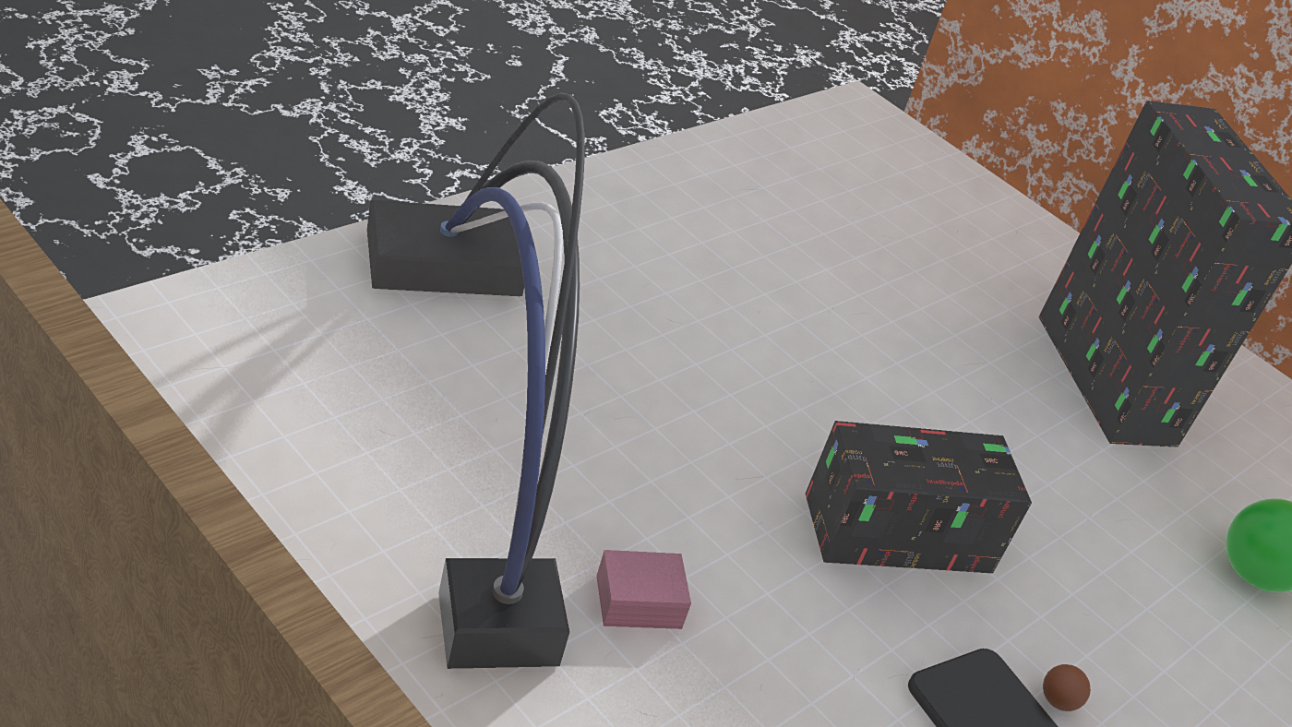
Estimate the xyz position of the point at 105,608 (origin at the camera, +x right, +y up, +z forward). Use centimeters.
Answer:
(-21.9, -9.9, 59.4)

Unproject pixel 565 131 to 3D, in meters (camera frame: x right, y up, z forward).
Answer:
(-0.140, 0.402, 2.543)

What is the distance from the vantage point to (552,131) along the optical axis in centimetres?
253.4

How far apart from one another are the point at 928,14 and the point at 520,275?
93.46 inches

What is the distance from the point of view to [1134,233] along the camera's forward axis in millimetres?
1136

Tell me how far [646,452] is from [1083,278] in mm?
420

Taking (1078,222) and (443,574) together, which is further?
(1078,222)

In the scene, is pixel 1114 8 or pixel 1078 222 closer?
pixel 1114 8

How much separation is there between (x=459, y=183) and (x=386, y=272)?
1.288 meters

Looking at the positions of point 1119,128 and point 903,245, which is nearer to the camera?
point 903,245

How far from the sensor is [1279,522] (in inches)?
40.26

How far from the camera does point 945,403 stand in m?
1.145

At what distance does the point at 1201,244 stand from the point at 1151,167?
92 mm

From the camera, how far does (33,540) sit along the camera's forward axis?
2.103 ft

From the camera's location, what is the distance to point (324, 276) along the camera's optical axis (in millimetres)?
1096

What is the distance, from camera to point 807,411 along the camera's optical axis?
1.101 metres

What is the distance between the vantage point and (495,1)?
2.852m
